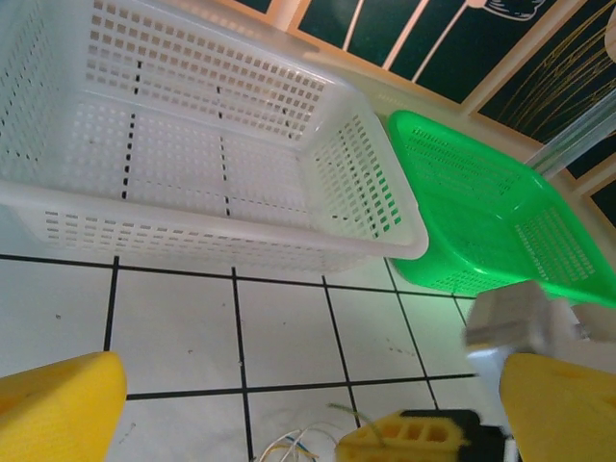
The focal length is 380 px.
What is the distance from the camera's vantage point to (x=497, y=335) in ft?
0.397

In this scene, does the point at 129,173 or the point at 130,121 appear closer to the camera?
the point at 129,173

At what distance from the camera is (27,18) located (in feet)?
0.944

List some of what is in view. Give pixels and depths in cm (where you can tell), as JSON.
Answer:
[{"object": "white basket", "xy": [192, 226], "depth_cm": 23.0}, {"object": "cables", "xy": [289, 444]}]

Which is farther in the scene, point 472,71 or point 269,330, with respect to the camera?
point 472,71

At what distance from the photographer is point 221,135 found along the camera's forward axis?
1.486ft

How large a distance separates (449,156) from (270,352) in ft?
1.396

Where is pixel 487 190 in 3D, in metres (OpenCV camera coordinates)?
(0.315, -0.075, 0.658)

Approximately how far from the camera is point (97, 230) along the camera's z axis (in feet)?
0.813

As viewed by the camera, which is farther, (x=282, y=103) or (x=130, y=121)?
(x=282, y=103)

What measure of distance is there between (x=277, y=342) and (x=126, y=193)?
0.622 ft

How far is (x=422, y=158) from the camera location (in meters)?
0.579

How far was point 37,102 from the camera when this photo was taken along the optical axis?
0.309 meters

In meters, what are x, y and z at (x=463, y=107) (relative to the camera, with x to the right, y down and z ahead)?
(0.261, -0.209, 0.629)

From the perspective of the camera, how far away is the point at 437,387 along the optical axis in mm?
391

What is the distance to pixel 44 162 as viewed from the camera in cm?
31.2

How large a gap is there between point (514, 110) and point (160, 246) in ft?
2.096

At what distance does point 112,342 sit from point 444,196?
531mm
